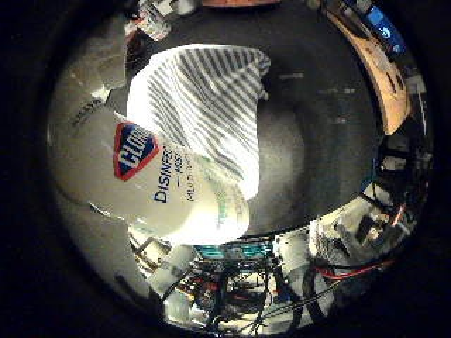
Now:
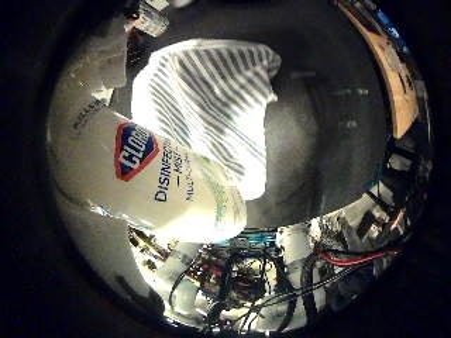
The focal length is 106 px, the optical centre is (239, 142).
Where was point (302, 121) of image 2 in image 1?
[292, 121]
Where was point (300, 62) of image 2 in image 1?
[289, 66]
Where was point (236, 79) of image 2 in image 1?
[229, 77]
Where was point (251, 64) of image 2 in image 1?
[244, 62]
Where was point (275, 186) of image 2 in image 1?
[269, 187]
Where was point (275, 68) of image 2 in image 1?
[265, 67]
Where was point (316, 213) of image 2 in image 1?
[313, 216]
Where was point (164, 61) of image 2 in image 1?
[163, 61]
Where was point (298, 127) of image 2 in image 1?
[288, 126]
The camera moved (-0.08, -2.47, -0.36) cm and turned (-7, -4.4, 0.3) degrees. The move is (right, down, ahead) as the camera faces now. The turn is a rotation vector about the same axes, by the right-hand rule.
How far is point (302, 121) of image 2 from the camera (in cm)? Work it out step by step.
Same point in image 1: (292, 121)
Lens distortion: too large to triangulate
Depth by eye ≈ 16.5 cm
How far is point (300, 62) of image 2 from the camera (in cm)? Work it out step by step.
Same point in image 1: (289, 66)
Lens distortion: too large to triangulate
Depth by eye ≈ 14.5 cm
